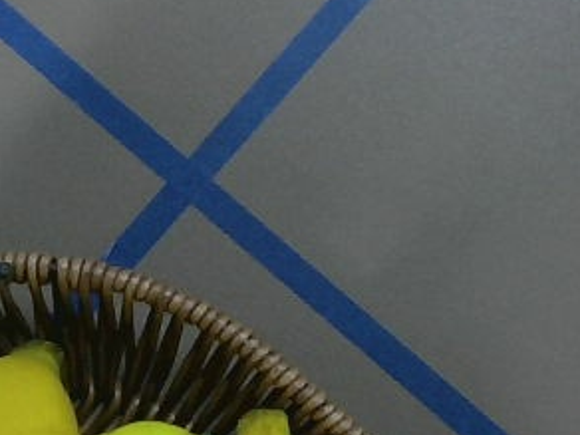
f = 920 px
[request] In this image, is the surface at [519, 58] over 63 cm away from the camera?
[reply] no
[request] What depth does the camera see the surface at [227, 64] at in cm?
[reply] around 28.8 cm
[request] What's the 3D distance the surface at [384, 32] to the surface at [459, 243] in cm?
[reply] around 7.0 cm
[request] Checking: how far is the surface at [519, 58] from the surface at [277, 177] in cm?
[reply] around 8.3 cm
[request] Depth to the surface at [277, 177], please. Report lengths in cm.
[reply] around 28.6 cm
